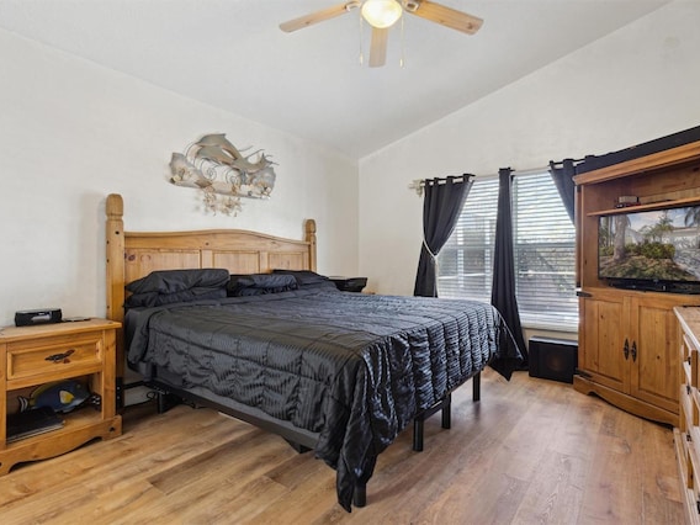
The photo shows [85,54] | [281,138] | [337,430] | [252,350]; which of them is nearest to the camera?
[337,430]

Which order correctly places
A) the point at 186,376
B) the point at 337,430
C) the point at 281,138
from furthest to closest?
1. the point at 281,138
2. the point at 186,376
3. the point at 337,430

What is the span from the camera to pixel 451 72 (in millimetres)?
3486

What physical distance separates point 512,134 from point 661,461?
10.2ft

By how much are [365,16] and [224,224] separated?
7.42ft

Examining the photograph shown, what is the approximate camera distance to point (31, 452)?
2.09 meters

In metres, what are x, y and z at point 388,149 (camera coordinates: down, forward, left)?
(-1.44, 4.93, -0.50)

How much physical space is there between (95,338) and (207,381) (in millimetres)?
806

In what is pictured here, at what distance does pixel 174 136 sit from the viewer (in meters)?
3.23

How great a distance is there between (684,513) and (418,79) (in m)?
3.44

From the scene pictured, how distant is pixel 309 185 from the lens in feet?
14.9

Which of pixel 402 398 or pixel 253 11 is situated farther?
pixel 253 11

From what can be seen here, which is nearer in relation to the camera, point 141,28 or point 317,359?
point 317,359

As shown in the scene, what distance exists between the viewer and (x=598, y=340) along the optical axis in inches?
119

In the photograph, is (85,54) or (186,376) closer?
(186,376)

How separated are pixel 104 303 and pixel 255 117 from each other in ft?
7.04

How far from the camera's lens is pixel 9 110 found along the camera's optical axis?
240 cm

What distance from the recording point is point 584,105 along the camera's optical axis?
3558mm

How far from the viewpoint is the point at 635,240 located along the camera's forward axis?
294cm

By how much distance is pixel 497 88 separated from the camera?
4.01 metres

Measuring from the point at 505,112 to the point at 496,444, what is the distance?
328 cm

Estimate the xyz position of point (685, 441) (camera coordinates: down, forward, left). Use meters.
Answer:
(0.85, 1.78, -1.58)

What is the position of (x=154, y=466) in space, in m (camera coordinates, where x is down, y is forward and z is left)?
(1.08, 2.07, 1.03)
